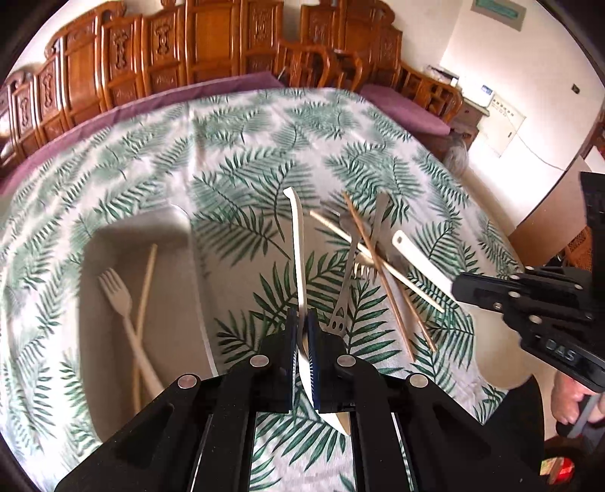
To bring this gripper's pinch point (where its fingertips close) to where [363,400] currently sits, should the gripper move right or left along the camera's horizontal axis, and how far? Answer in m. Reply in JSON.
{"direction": "right", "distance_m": 0.019}

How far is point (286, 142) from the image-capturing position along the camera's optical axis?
36.3 cm

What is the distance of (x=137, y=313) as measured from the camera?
0.603 ft

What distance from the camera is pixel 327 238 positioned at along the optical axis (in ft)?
0.878

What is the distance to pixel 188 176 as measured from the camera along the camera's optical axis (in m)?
0.292

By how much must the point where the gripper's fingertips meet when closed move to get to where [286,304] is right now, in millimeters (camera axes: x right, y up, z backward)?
(-15, -10, -89)

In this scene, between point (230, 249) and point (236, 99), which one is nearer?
point (230, 249)

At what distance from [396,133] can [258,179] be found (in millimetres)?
383

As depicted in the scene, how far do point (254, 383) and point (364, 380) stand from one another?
3.7 cm

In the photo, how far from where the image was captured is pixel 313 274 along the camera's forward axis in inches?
9.47

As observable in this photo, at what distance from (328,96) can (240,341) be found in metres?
0.638

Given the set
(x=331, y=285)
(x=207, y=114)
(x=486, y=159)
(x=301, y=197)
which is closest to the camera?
(x=331, y=285)

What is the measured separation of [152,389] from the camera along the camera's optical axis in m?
0.146

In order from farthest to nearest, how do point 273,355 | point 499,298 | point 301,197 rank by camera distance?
point 301,197, point 499,298, point 273,355

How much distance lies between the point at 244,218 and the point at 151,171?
0.193 meters

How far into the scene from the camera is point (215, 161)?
0.315m

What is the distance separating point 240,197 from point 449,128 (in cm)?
119.9

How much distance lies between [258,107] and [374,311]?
0.474 m

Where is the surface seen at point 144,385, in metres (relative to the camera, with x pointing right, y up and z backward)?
(-0.141, -0.114, -0.149)

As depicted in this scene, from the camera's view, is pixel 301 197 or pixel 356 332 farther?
pixel 301 197

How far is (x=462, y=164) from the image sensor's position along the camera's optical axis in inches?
53.58

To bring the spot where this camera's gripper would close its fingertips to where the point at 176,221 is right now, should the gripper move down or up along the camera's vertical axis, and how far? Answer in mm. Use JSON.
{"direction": "up", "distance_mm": 70}

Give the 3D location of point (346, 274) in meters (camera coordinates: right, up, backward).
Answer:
(0.047, -0.018, -0.242)

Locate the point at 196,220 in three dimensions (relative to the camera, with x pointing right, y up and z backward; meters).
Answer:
(-0.125, 0.044, -0.254)

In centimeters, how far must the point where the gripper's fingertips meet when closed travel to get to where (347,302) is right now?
10.6

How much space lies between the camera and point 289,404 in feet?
0.218

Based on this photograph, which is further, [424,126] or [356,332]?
[424,126]
